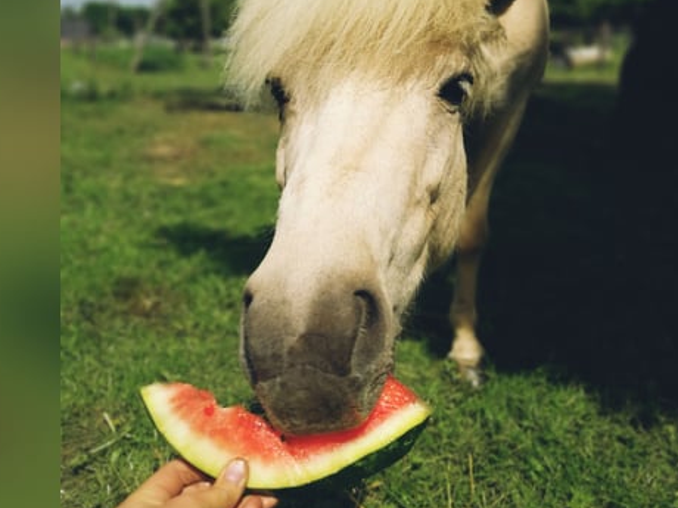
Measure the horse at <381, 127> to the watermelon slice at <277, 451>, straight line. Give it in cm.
33.0 cm

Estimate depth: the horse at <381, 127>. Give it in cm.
78.3 cm

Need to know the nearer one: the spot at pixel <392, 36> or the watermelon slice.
The watermelon slice

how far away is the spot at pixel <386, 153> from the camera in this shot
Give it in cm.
77.0 cm

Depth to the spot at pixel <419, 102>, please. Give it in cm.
82.0 cm

